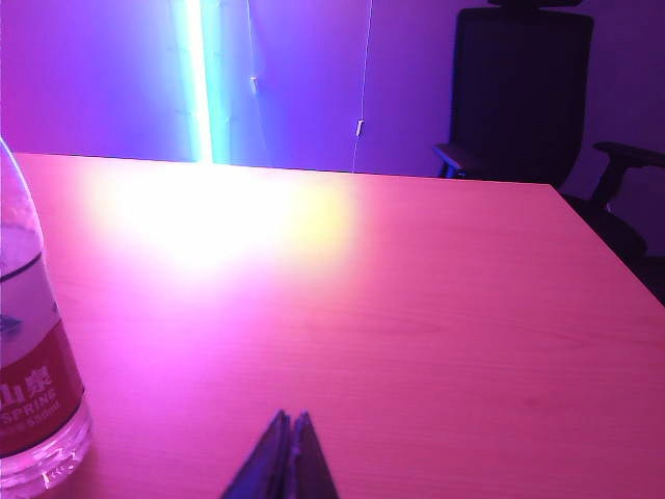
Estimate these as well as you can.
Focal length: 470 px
**Question:** Out of the surface at (158, 464) and the surface at (628, 139), which one is the farther away?
**Answer:** It would be the surface at (628, 139).

**Question:** Of the surface at (562, 305) and the surface at (543, 128), which sits deeper in the scene?
**Answer:** It's the surface at (543, 128).

**Question:** Work out how far the surface at (42, 142) is from the camera's viewpoint. [cm]
**Answer:** Close to 200 cm.

**Question:** I'd like the distance from the camera to the surface at (634, 89). [cm]
**Answer:** Looks like 175 cm.

**Question:** Tell me how far into the scene the surface at (37, 409) sits, measured from the camera. [cm]
**Answer:** Its depth is about 22 cm.

**Question:** How far does the surface at (37, 409) sit from the surface at (634, 89) in cm?
**Answer:** Close to 208 cm.

**Question:** Roughly how far is the surface at (543, 128) from the surface at (628, 139) in the actual scene in cm?
**Answer:** Looks like 60 cm.

